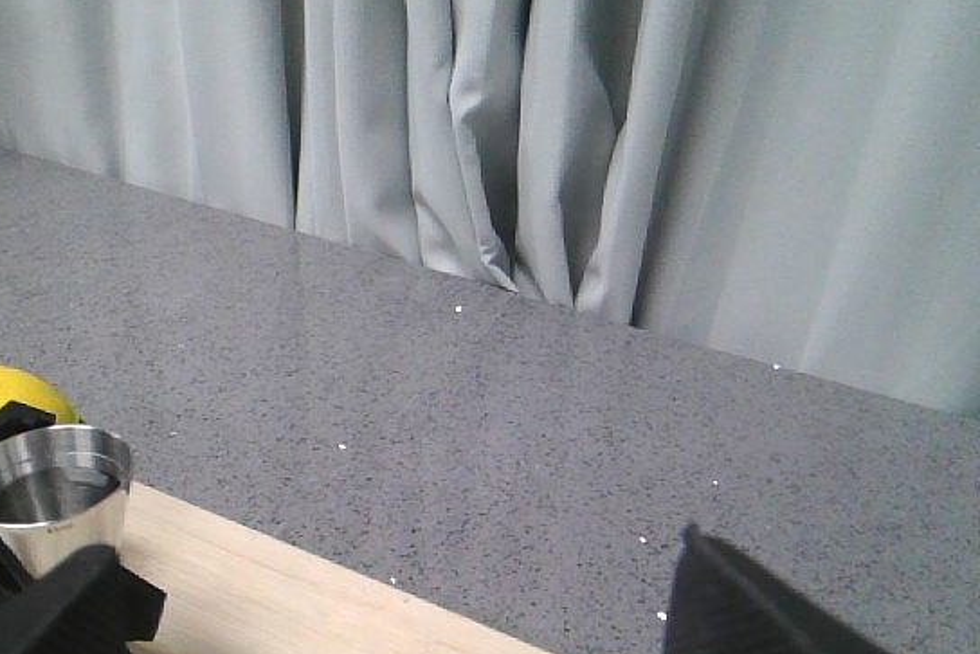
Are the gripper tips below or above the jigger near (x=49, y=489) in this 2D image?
The gripper tips appear below the jigger near (x=49, y=489) in the 2D image.
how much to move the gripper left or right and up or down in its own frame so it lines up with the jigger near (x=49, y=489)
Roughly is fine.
Move the gripper 11 centimetres left and 6 centimetres down.
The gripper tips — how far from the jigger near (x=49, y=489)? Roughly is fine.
Around 18 centimetres, I'd say.
